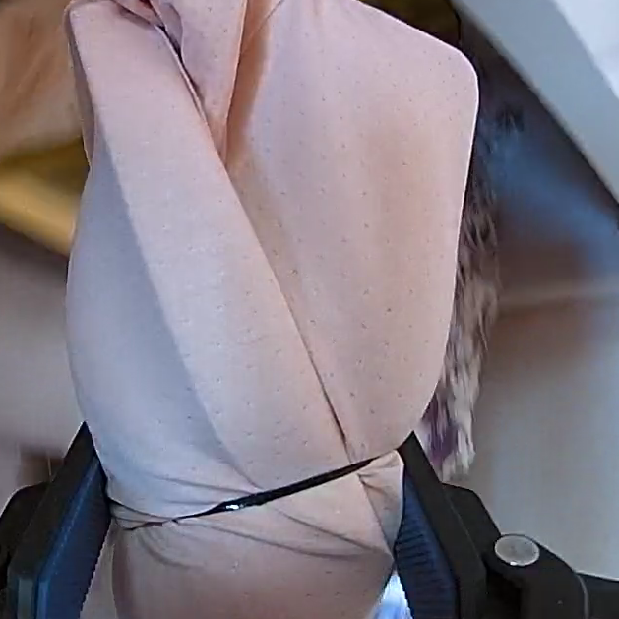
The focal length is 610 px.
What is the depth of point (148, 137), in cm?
9.2
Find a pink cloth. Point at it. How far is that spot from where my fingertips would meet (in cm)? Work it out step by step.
Where the fingertips would meet: at (244, 420), depth ~ 13.1 cm
Pink cloth: at (259, 287), depth ~ 9.0 cm
Forward = object depth - fingertip depth = 9.0 - 13.1 = -4.1 cm
Right of the fingertips ~ 0.2 cm
Down from the fingertips ~ -3.1 cm
Total distance = sqrt(forward**2 + right**2 + down**2) = sqrt((-4.1)**2 + 0.2**2 + (-3.1)**2) = 5.1 cm
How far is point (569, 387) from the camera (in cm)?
39.7
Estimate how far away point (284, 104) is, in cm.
9.3
